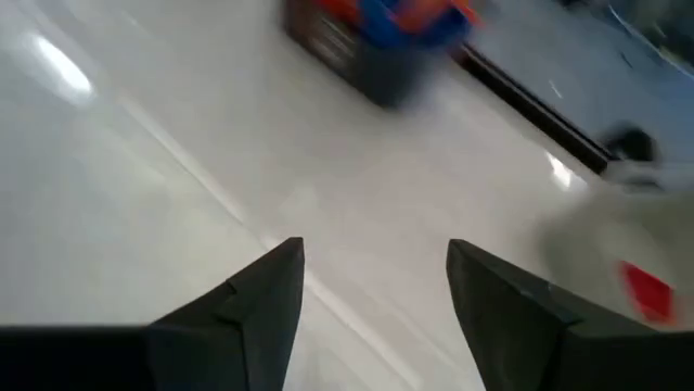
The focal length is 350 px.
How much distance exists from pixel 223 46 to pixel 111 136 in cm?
13.7

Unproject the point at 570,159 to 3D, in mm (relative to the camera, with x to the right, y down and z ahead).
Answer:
(241, -37, 372)

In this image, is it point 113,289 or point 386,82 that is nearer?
point 113,289

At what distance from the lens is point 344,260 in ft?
0.887

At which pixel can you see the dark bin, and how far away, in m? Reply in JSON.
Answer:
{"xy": [387, 74], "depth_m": 0.304}

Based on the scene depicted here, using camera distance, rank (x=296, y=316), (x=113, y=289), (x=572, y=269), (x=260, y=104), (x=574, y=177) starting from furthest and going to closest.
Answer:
(x=574, y=177)
(x=260, y=104)
(x=572, y=269)
(x=113, y=289)
(x=296, y=316)

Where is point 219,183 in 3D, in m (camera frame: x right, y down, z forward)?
(-0.098, -0.009, 0.278)

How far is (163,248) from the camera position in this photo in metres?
0.247

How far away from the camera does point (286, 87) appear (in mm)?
337

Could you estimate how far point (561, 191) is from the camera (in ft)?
1.138

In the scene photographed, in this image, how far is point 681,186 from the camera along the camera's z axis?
287 millimetres

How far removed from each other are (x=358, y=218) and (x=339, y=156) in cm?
6.0

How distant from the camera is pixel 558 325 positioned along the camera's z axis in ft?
0.202

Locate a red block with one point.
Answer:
(650, 292)

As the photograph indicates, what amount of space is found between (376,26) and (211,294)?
0.271m

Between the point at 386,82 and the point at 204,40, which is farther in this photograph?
the point at 204,40

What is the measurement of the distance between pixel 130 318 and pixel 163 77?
0.206m

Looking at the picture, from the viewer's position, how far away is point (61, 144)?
0.266m

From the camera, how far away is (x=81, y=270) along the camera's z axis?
23.0 centimetres
